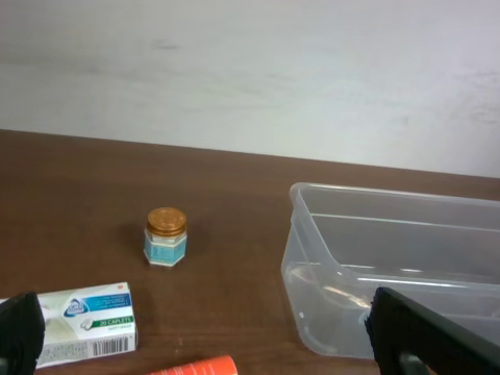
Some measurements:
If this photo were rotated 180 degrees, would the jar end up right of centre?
Yes

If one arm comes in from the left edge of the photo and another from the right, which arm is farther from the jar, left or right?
Right

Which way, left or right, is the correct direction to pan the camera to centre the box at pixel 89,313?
Left

